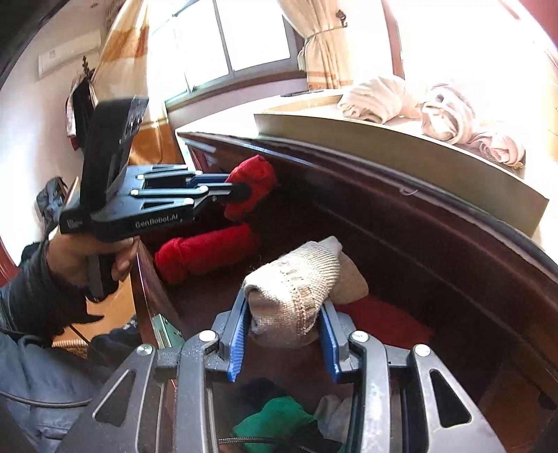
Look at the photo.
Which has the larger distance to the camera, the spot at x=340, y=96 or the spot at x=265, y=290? spot at x=340, y=96
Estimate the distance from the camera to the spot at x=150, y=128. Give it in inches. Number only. 59.0
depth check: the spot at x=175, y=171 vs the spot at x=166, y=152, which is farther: spot at x=166, y=152
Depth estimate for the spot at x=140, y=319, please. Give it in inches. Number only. 6.2
